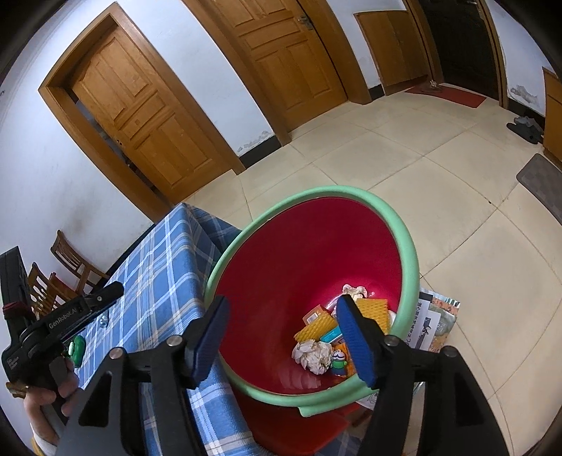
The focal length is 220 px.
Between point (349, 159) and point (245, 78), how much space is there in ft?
3.18

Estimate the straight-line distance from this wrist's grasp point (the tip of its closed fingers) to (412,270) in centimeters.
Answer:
10.0

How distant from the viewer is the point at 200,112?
1288 mm

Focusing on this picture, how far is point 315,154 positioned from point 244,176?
60.2 cm

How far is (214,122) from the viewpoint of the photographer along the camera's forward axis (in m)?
1.38

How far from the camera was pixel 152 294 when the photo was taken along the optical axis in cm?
27.2

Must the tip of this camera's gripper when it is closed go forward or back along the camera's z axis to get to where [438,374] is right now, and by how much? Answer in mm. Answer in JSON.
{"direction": "back", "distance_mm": 75}

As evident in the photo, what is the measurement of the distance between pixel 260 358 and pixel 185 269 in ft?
0.54

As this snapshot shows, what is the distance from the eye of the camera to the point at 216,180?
6.148 ft

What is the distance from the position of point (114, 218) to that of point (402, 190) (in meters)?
2.23

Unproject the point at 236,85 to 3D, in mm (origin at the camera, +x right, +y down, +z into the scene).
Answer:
(-327, -1146, 1232)

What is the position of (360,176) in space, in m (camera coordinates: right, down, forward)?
(0.409, -0.350, 1.035)

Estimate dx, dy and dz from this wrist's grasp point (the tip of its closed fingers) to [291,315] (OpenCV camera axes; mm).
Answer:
(16, 93, 245)

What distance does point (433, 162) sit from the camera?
0.84 m

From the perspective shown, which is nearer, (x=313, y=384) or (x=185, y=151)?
(x=313, y=384)

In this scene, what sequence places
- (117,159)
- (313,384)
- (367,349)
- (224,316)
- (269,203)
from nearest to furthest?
1. (367,349)
2. (224,316)
3. (313,384)
4. (269,203)
5. (117,159)

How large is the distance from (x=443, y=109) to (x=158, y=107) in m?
2.27

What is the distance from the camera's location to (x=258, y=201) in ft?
4.34

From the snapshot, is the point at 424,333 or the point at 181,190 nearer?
the point at 424,333

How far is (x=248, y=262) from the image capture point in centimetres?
30.9

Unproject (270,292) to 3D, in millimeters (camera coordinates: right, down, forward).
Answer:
(-18, 79, 342)

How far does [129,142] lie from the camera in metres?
1.46

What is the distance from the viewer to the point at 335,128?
1.47 metres

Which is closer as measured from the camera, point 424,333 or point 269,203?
point 424,333

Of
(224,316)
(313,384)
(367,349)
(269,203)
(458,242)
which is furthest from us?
(269,203)

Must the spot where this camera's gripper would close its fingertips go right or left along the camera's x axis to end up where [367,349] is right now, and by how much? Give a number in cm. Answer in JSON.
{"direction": "right", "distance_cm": 3.3}

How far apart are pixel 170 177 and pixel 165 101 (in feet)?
2.48
